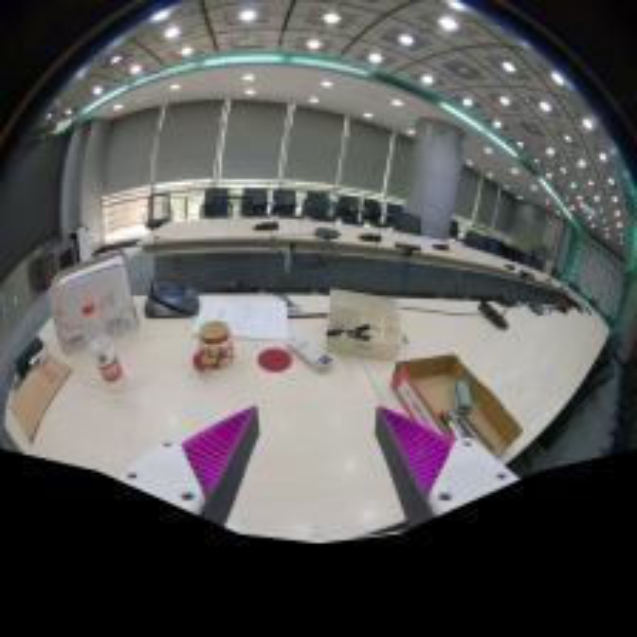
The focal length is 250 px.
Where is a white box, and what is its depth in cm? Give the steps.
Location: (365, 317)
Edges: (327, 321), (400, 330)
Span in the image = √((400 − 327)² + (330 − 321)²) = 74 px
True span ≈ 22.6 cm
Distance = focal length × true span / span in the image = 250 × 22.6 / 74 = 76.4 cm
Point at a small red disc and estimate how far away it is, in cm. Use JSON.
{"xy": [274, 359], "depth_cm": 63.7}
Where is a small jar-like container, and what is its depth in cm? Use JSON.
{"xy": [214, 345], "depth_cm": 53.9}
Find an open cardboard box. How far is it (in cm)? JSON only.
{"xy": [456, 405], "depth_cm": 54.4}
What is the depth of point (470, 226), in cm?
669.3
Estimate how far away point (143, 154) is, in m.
3.051
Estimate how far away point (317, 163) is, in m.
4.739
